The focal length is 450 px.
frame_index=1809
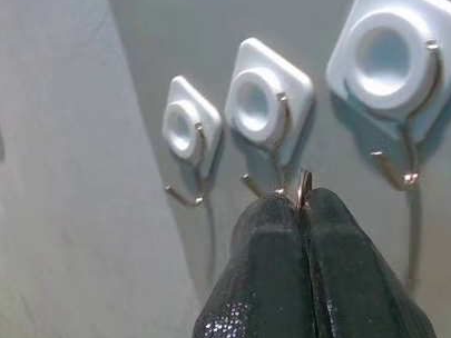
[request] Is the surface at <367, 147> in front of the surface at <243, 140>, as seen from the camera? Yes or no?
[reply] Yes
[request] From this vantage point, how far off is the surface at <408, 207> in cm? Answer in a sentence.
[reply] The surface at <408, 207> has a depth from the camera of 14.3 centimeters.
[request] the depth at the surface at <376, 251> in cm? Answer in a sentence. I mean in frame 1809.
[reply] The distance from the camera to the surface at <376, 251> is 7.3 centimeters.
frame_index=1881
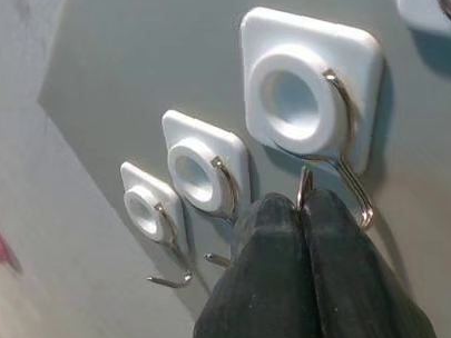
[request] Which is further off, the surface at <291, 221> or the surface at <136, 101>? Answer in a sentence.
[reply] Between the surface at <291, 221> and the surface at <136, 101>, the object deeper in the scene is the surface at <136, 101>.
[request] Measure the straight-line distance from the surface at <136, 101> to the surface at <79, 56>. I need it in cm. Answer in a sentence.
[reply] Going straight from the surface at <136, 101> to the surface at <79, 56> covers 4.0 centimeters.
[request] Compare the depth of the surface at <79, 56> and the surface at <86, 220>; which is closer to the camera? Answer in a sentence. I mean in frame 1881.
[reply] For the surface at <79, 56> versus the surface at <86, 220>, closer to the camera is the surface at <79, 56>.
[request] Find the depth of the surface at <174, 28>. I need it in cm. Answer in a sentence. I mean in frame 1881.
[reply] From where the picture was taken, the surface at <174, 28> is about 15.2 centimeters away.
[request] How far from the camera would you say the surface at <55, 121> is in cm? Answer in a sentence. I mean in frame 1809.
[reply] From where the picture was taken, the surface at <55, 121> is about 40.0 centimeters away.
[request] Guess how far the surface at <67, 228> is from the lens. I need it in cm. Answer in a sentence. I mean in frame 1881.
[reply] The picture puts the surface at <67, 228> at a depth of 36.5 centimeters.
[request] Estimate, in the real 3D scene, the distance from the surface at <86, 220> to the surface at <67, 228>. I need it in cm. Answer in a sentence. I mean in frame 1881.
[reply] The direct distance between the surface at <86, 220> and the surface at <67, 228> works out to 5.0 centimeters.
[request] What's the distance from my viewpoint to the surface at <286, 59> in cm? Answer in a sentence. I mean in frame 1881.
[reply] The camera is separated from the surface at <286, 59> by 11.3 centimeters.
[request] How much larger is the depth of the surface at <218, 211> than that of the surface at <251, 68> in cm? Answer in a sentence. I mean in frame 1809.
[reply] Along the optical axis, the surface at <218, 211> lies beyond the surface at <251, 68> by 6.0 centimeters.
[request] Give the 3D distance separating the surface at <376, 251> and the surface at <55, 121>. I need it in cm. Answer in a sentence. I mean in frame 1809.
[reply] The 3D distance between the surface at <376, 251> and the surface at <55, 121> comes to 37.2 centimeters.
